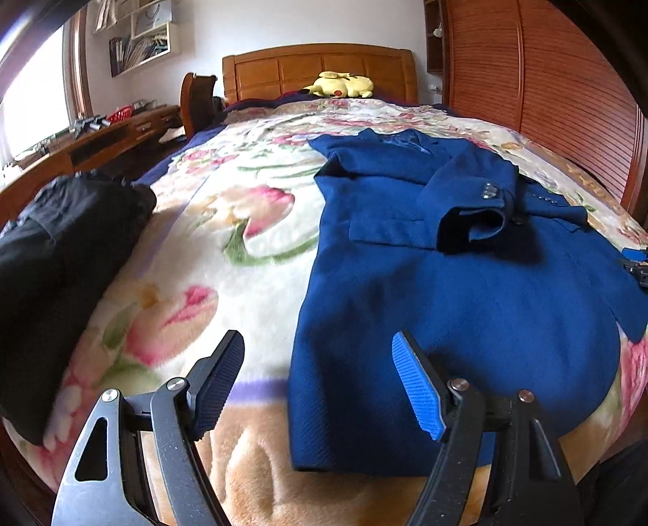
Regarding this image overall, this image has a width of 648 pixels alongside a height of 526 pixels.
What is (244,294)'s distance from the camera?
0.180 metres

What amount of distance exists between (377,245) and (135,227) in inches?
10.96

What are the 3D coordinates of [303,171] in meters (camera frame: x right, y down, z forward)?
(-0.020, -0.162, 0.381)

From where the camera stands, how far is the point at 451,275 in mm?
169

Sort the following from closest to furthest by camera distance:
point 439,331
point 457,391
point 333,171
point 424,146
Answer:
point 457,391 → point 439,331 → point 333,171 → point 424,146

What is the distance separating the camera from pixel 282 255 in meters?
0.218

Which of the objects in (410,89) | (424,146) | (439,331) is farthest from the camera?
(410,89)

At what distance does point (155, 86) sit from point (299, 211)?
2067 mm

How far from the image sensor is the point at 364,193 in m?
0.279

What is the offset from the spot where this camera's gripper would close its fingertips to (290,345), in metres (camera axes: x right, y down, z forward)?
(-0.015, 0.008, 0.012)

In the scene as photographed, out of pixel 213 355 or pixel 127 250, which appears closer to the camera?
pixel 213 355

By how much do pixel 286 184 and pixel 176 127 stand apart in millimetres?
1537

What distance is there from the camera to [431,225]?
0.651 ft

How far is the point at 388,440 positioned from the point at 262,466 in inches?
2.28

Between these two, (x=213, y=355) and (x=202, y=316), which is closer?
(x=213, y=355)

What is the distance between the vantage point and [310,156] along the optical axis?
1.461ft

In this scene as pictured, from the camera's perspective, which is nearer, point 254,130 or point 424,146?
point 424,146

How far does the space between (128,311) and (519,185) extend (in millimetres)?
552

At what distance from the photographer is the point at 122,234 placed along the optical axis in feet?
0.714

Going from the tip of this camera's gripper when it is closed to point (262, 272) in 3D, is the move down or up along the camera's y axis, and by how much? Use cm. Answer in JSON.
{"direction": "up", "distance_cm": 3.4}

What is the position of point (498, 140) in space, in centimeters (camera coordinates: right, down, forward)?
(63.3, -45.6, 59.9)

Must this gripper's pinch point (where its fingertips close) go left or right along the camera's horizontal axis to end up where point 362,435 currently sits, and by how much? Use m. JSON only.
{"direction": "right", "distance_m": 0.020}

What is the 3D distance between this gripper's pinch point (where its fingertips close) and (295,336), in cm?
1.1

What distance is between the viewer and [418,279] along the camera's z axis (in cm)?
16.9

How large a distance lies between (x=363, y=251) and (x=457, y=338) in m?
0.102

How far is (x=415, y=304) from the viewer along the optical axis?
15.2 centimetres

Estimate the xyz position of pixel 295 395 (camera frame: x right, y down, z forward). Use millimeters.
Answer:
(-9, 56, 104)
